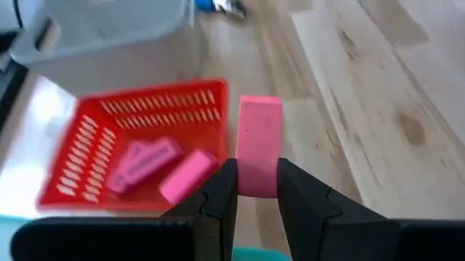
Query: How long would the pink eraser block at x=259, y=138 be if I held it up to a ruler, in millimeters? Tell me briefly.
Result: About 47 mm.
Query: Tell me which of the pink tray at x=73, y=190 and the pink eraser block at x=259, y=138 is more distant from the lens. Tell me briefly.
Result: the pink tray
Query: gripper aperture needed for the pink eraser block at x=259, y=138, in millimeters? Tell me briefly.
Result: Just about 20 mm.
